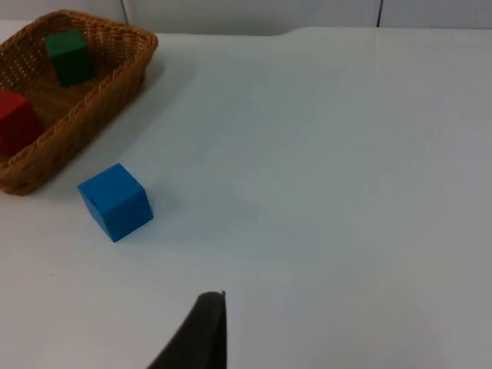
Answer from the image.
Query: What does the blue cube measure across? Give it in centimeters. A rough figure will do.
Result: 6
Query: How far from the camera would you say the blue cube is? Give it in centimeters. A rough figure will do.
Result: 45
